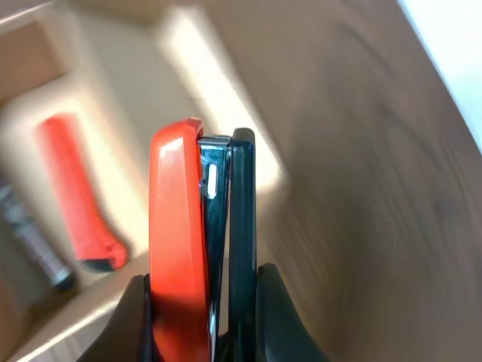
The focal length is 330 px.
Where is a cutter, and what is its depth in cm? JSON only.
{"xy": [77, 191], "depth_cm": 29.2}
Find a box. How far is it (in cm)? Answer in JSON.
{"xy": [1, 91], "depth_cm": 27.7}
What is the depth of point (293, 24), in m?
0.364
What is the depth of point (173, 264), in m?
0.074
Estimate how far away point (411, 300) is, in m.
0.368
